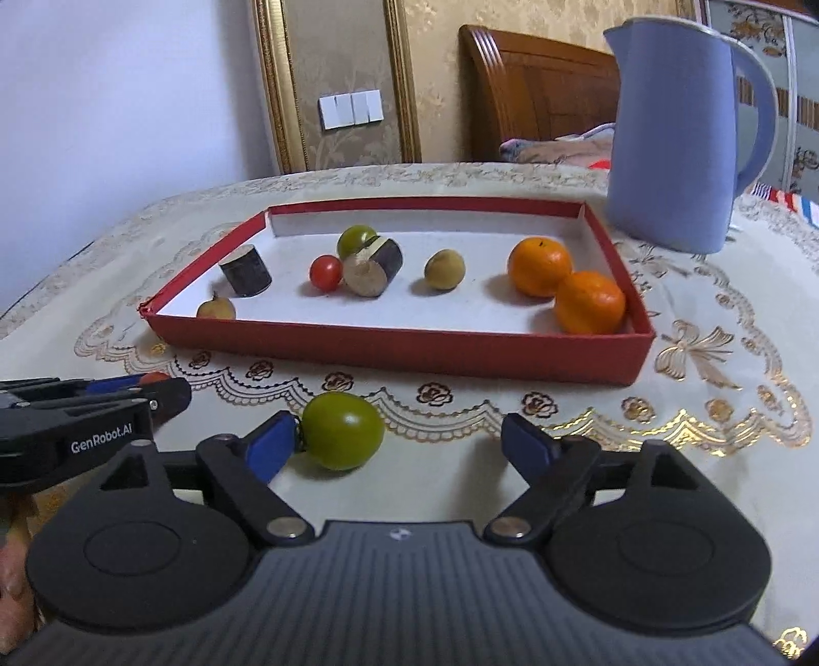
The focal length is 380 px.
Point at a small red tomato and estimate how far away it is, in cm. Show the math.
Location: (326, 272)
Edge pixels: (326, 254), (326, 292)
Size in the image = 292 - 254 = 38 px
True size ≈ 2.9 cm
Depth = focal length · true size / size in the image = 380 · 2.9 / 38 = 29.0 cm
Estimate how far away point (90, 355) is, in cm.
25.5
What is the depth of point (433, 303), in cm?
25.7
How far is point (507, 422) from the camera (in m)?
0.127
